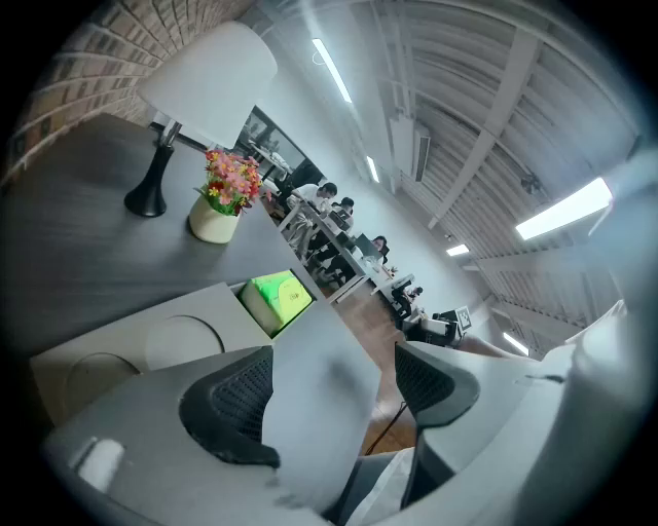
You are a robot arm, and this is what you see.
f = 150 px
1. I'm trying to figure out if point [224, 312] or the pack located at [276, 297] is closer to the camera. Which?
point [224, 312]
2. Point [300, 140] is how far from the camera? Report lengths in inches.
~124.7 inches
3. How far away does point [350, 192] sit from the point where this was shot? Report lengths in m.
~4.649 metres
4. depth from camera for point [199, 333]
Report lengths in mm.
~132 millimetres
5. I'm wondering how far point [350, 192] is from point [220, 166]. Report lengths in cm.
~498.8 centimetres
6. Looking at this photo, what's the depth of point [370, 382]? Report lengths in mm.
~400 millimetres
